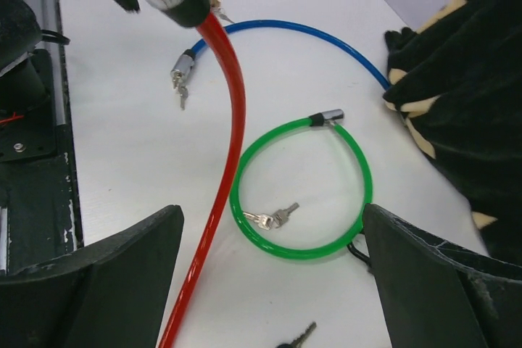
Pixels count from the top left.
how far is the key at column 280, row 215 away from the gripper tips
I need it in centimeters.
The key at column 280, row 215 is 25 cm away.
